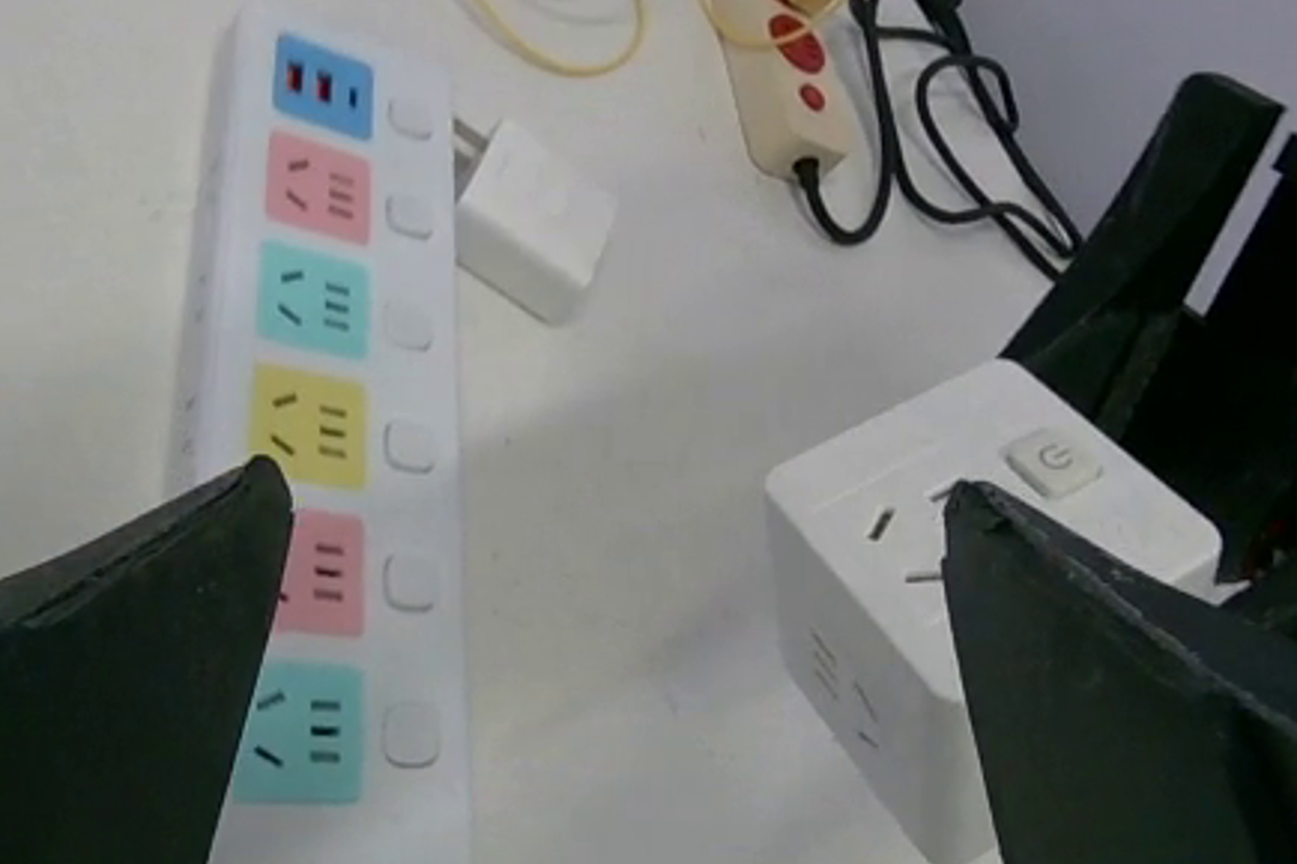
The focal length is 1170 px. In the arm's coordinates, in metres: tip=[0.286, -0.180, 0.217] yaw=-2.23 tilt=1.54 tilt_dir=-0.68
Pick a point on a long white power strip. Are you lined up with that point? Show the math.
Long white power strip: at (321, 339)
Where the gripper would land, going straight down: (143, 842)
Offset right in the image ≈ 0.004 m
Offset up in the image ≈ 0.135 m
Image right, in the arm's axes = (cos(yaw), sin(yaw)) = (cos(-2.23), sin(-2.23)) = (-0.612, -0.790)
Image up, in the arm's axes = (-sin(yaw), cos(yaw)) = (0.790, -0.612)
Move = offset right × image right + offset up × image up = 0.004 × (-0.612, -0.790) + 0.135 × (0.790, -0.612) = (0.104, -0.086) m
New position = tip + move = (0.286, -0.180) + (0.104, -0.086) = (0.390, -0.266) m
Length of the move = √(0.104² + (-0.086)²) = 0.135 m
Lined up (within 0.02 m)? 0.135 ≥ 0.02, so no
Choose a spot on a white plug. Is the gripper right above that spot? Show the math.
White plug: at (533, 219)
Where the gripper would land, going straight down: (143, 842)
Offset right in the image ≈ 0.067 m
Offset up in the image ≈ 0.216 m
Image right, in the arm's axes = (cos(yaw), sin(yaw)) = (cos(-2.23), sin(-2.23)) = (-0.612, -0.790)
Image up, in the arm's axes = (-sin(yaw), cos(yaw)) = (0.790, -0.612)
Move = offset right × image right + offset up × image up = 0.067 × (-0.612, -0.790) + 0.216 × (0.790, -0.612) = (0.130, -0.185) m
New position = tip + move = (0.286, -0.180) + (0.130, -0.185) = (0.416, -0.365) m
Length of the move = √(0.130² + (-0.185)²) = 0.226 m
Lined up (within 0.02 m)? 0.226 ≥ 0.02, so no
